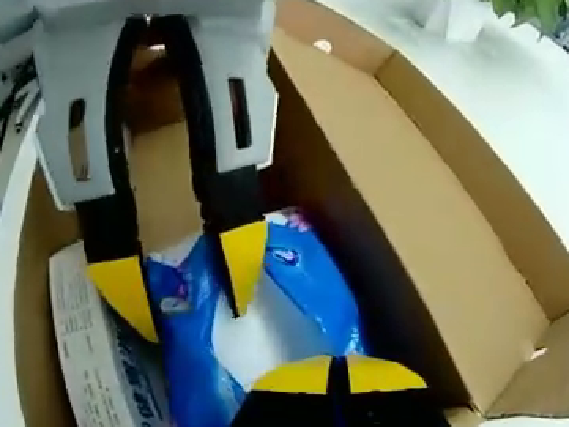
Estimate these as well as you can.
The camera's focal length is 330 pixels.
Prompt: What's the depth of point (472, 19) in this frame, in meters? Roughly is fine. Digits only.
Response: 0.44

Prompt: please estimate depth for point (226, 35)
Give it in meters. Roughly is fine. Digits only.
Response: 0.10

Prompt: How far away from the viewer does point (126, 309) sit, in meters? Roughly is fine. Digits only.
Response: 0.12

Prompt: Which has more distance from the camera: point (180, 24) or point (229, 320)?
Response: point (229, 320)

Prompt: Distance of point (465, 304) from the lens, in meters? Roughly is fine. Digits only.
Response: 0.12

Prompt: Depth estimate for point (216, 8), please. Give it in meters. Roughly is fine. Digits only.
Response: 0.09

Prompt: Distance between point (180, 24) and point (126, 309) please
Give it in meters. Roughly is fine. Digits only.
Response: 0.11

